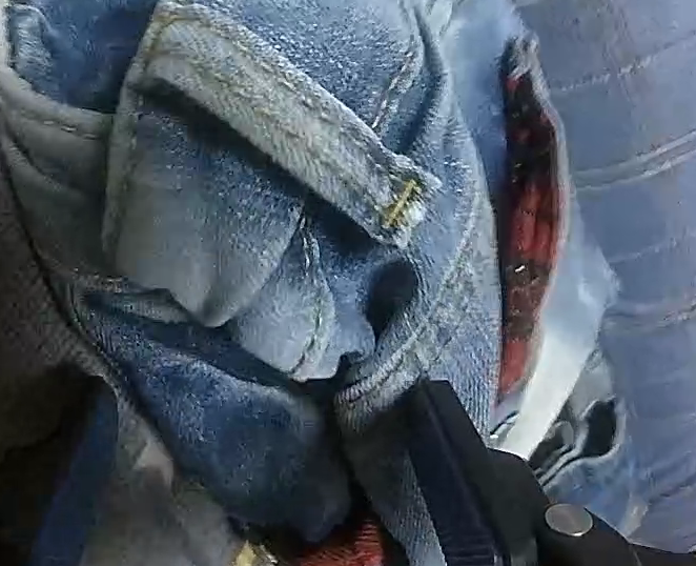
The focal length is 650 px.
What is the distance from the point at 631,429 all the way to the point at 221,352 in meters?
0.611

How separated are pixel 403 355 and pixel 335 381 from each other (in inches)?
0.53

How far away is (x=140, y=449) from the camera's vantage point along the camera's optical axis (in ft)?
0.454

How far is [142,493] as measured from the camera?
138 millimetres

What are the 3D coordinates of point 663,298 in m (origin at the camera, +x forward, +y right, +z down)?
(0.519, 0.276, 0.016)

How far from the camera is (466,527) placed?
3.65 inches

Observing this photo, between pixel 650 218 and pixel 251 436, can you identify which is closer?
pixel 251 436

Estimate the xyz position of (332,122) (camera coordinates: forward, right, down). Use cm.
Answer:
(9.4, -0.2, -2.4)

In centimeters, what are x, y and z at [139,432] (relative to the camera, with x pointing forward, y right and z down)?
(13.8, -4.6, 3.4)

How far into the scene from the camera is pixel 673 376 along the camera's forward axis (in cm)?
57.2

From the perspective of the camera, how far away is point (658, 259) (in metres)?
0.496

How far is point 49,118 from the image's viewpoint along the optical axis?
10.8 cm

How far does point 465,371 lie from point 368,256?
0.120 ft

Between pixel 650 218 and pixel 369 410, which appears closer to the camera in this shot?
pixel 369 410

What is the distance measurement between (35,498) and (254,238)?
5.1cm

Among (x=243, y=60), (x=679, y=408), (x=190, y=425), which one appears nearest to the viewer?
(x=243, y=60)

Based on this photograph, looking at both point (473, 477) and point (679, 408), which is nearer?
point (473, 477)

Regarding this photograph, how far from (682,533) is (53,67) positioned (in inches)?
35.84

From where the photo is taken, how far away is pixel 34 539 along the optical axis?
0.074m

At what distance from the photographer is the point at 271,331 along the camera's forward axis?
0.351ft

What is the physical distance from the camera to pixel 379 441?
0.127 m

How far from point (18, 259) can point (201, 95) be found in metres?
0.058

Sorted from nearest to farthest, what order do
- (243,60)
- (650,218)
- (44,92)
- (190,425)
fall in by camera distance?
(243,60), (44,92), (190,425), (650,218)
